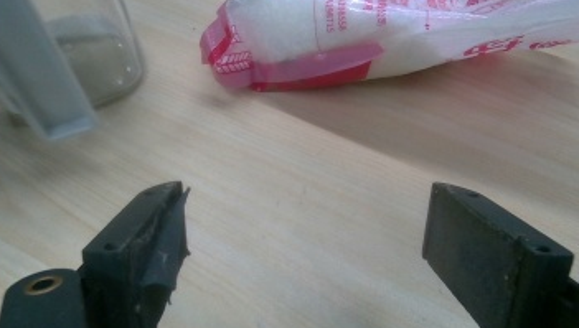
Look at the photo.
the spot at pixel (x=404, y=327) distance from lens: 0.126 meters
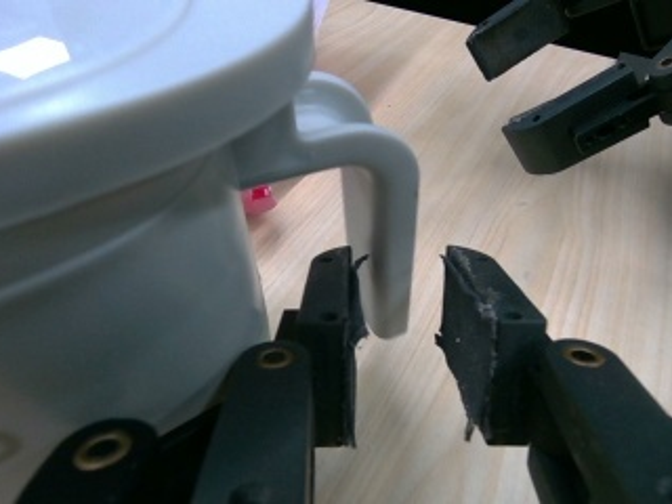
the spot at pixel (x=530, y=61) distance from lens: 0.299 meters
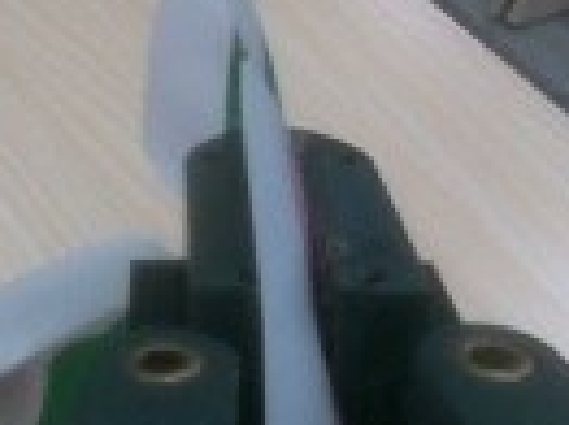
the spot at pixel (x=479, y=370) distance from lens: 0.072 meters
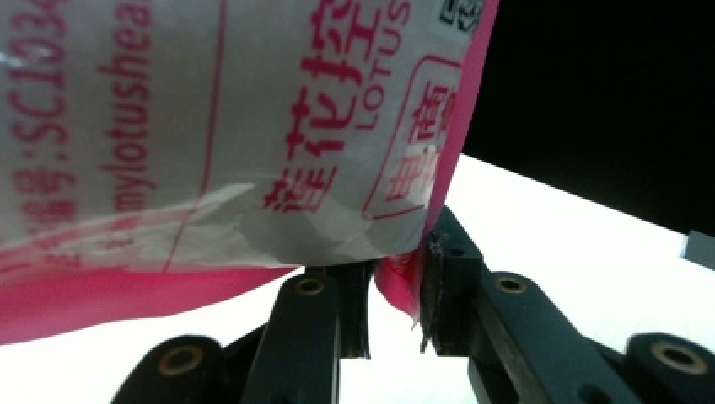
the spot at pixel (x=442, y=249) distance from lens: 0.077 meters
